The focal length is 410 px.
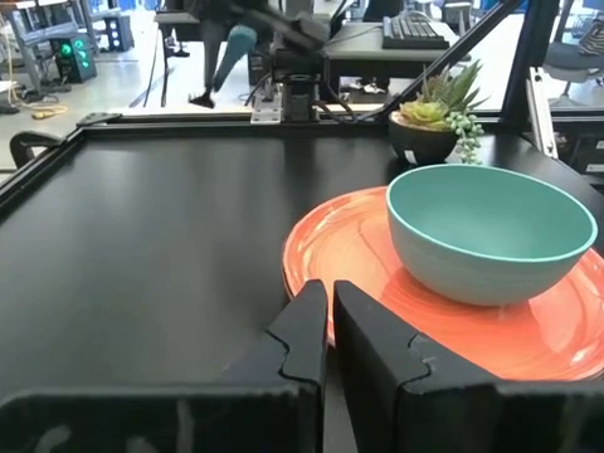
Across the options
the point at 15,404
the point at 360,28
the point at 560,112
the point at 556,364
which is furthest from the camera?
the point at 360,28

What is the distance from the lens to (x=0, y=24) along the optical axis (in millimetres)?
3617

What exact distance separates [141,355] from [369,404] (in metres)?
0.257

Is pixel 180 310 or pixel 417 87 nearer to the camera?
pixel 180 310

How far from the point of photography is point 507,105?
66.5cm

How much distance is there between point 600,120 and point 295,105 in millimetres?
504

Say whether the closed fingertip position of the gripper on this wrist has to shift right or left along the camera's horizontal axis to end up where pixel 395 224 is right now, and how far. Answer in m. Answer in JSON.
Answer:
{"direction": "right", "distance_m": 0.061}

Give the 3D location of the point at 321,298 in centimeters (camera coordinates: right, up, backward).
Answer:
(0.4, -1.6, -9.2)

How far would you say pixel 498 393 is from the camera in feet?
0.119

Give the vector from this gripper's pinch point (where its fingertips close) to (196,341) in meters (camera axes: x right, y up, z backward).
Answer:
(-0.086, -0.066, -0.192)

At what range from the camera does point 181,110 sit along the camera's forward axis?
743mm

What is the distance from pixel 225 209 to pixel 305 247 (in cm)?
14.0

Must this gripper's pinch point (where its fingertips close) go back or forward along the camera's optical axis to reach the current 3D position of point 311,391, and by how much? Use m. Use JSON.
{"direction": "back", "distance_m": 0.059}

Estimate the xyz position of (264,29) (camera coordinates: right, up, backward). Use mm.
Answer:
(-36, 191, -395)

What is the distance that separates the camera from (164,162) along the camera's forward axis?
580 mm

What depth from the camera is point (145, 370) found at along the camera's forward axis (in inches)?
10.90

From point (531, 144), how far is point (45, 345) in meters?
0.667

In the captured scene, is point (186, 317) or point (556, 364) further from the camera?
point (186, 317)

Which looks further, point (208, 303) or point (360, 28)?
point (360, 28)

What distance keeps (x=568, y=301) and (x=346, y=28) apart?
3.540 feet

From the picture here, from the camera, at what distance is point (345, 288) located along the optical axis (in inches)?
3.94

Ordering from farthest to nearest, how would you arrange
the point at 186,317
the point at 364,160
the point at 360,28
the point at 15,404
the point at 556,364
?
the point at 360,28 → the point at 364,160 → the point at 186,317 → the point at 556,364 → the point at 15,404

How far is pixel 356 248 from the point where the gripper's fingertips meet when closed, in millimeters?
272

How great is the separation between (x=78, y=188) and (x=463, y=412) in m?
0.569

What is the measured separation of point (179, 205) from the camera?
18.79 inches

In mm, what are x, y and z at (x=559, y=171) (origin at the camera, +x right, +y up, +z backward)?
(339, 72, -540)

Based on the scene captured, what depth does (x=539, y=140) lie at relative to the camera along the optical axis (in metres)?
0.606
